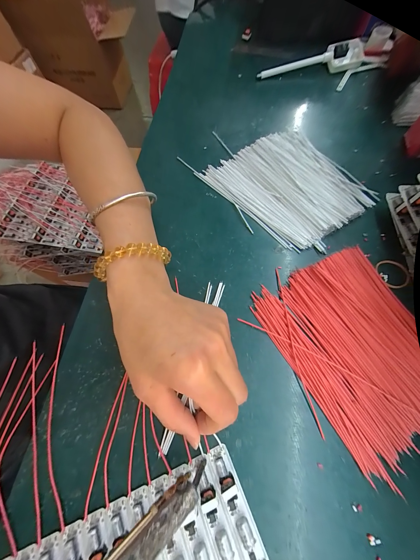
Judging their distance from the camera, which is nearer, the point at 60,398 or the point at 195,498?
the point at 195,498

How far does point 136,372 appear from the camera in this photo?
14.1cm

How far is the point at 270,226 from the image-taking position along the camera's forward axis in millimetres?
236

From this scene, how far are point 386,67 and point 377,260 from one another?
322 millimetres

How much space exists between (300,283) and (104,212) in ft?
0.603

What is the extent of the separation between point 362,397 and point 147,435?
6.63 inches

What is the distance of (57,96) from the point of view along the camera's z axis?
20.2 centimetres

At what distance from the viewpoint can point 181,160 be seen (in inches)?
10.74

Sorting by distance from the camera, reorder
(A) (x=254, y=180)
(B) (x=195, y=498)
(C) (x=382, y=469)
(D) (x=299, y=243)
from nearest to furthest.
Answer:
(B) (x=195, y=498)
(C) (x=382, y=469)
(D) (x=299, y=243)
(A) (x=254, y=180)

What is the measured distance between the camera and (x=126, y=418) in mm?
170

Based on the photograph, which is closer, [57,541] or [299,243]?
[57,541]

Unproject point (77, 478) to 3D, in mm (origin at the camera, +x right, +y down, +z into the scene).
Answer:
(-95, 143, 156)

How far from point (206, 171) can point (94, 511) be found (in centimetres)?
32.2

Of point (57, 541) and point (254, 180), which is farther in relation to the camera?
point (254, 180)

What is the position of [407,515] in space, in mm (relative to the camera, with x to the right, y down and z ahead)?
(134, 159, 147)

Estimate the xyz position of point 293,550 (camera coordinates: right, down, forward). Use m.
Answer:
(0.054, 0.177, 0.142)

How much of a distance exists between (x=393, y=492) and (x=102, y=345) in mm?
243

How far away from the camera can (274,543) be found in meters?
0.143

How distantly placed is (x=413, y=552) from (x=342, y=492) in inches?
1.92

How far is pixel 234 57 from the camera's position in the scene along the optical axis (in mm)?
354

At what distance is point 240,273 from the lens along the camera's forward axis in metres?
0.216

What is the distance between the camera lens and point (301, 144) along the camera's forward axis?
0.271m

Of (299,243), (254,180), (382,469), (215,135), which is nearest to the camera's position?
(382,469)
